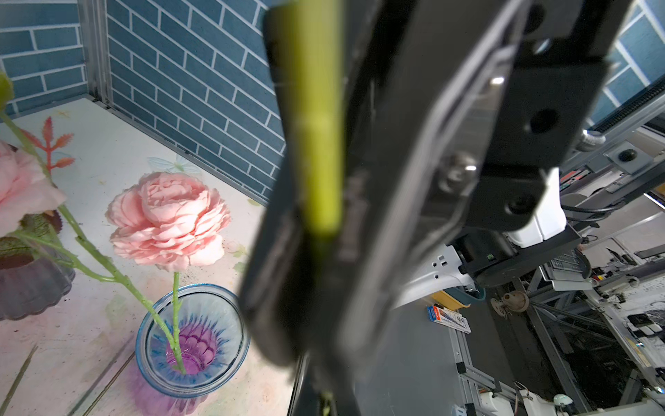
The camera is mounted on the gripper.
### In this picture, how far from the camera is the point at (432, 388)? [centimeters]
Estimated at 62.9 cm.

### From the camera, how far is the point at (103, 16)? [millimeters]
516 mm, roughly.

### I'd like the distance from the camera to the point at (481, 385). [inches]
I'd estimate 28.0 in.

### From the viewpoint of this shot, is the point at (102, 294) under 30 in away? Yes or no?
Yes

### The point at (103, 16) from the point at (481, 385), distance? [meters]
About 1.331 m.

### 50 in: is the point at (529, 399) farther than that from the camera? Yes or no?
No

